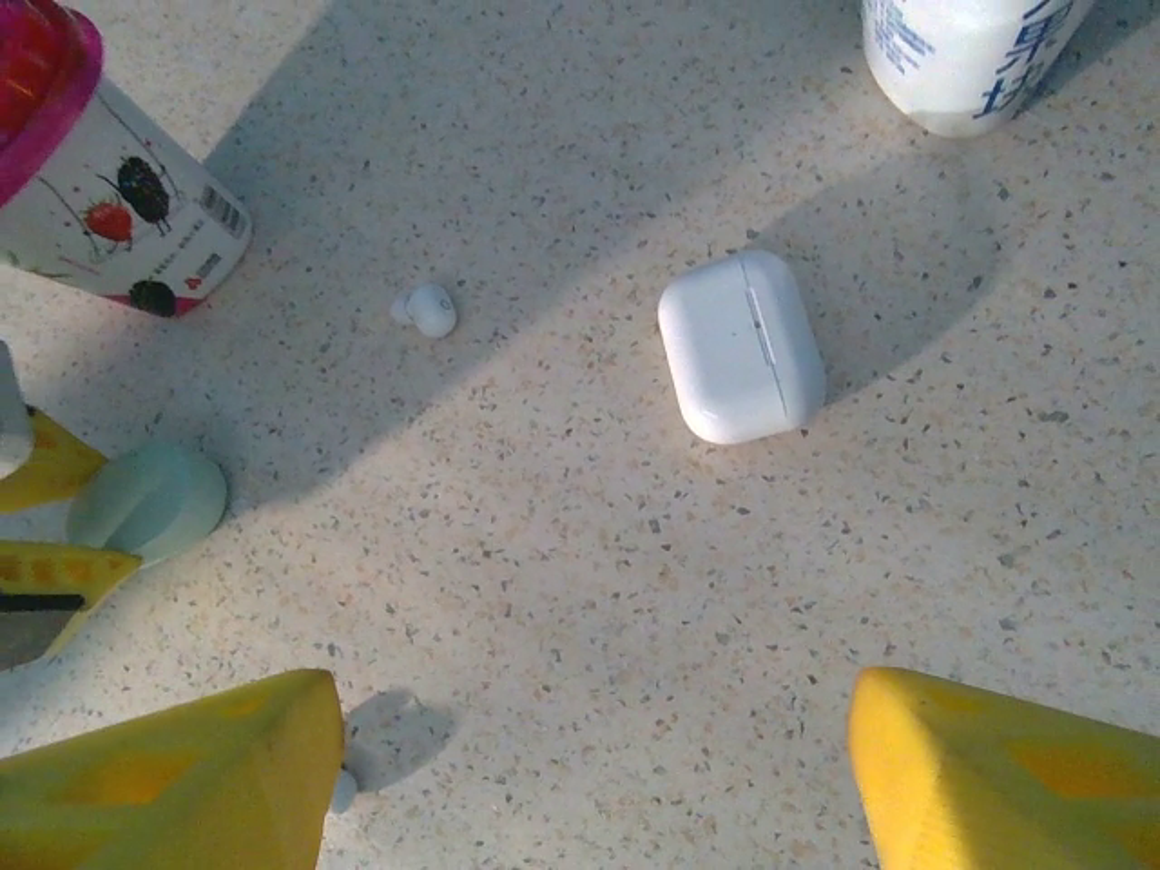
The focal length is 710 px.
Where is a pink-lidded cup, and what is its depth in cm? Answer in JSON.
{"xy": [111, 212], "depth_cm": 25.5}
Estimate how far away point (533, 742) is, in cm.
22.3
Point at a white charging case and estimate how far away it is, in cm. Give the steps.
Position in the image: (744, 354)
Edges: (719, 262), (764, 436)
Size in the image = sqrt((764 - 719)**2 + (436 - 262)**2) = 180 px
True size ~ 5.7 cm
Distance = focal length * true size / size in the image = 710 * 5.7 / 180 = 22.5 cm
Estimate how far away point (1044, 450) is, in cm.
20.1
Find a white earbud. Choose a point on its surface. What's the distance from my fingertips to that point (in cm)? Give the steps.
Where the fingertips would meet: at (593, 705), depth ~ 9.3 cm
White earbud: at (425, 307), depth ~ 26.0 cm
Ahead = object depth - fingertip depth = 26.0 - 9.3 = 16.7 cm
Right of the fingertips ~ -5.9 cm
Down from the fingertips ~ -8.4 cm
Distance = sqrt(ahead**2 + right**2 + down**2) = sqrt(16.7**2 + (-5.9)**2 + (-8.4)**2) = 19.6 cm
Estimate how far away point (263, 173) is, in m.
0.32
